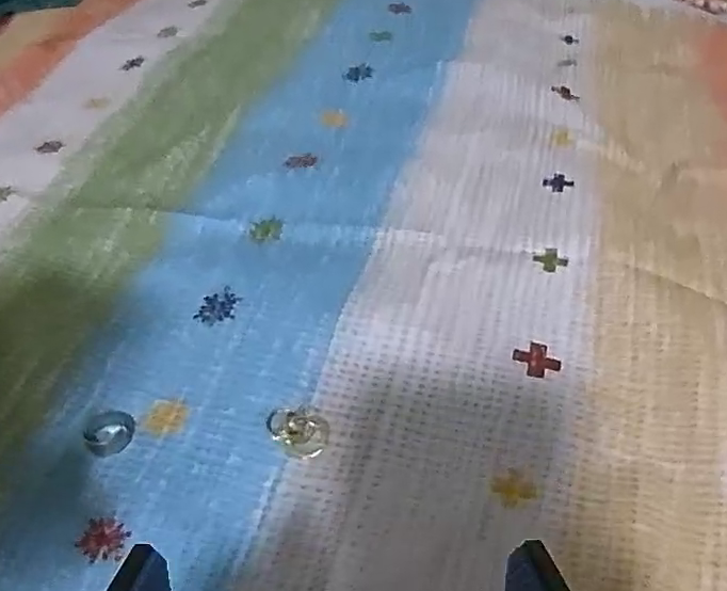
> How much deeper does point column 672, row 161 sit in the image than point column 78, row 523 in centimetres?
13.5cm behind.
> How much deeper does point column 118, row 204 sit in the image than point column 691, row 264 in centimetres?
6.5cm behind.
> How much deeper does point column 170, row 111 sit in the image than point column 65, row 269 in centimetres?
10.5cm behind.
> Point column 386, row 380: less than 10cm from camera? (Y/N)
N
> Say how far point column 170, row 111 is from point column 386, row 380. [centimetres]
Estimated: 27.4cm.
